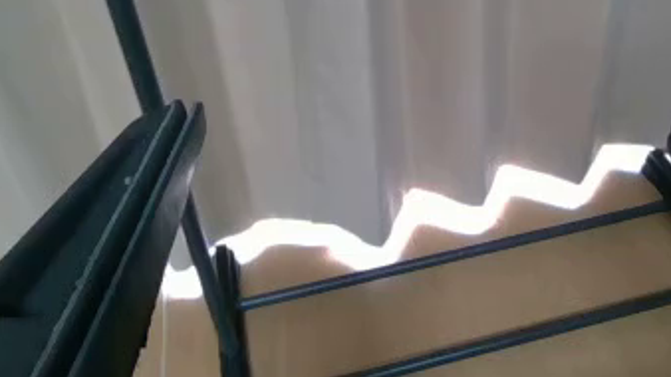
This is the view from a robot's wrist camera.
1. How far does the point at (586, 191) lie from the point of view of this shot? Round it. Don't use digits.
one hundred eight centimetres
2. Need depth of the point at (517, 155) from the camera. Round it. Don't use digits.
one hundred five centimetres
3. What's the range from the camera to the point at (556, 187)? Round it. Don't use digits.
one hundred eight centimetres
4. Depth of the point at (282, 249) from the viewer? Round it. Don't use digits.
one hundred eight centimetres
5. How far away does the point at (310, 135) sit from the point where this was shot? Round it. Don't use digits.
ninety-three centimetres
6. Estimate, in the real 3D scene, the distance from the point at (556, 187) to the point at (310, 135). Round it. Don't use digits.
forty-four centimetres
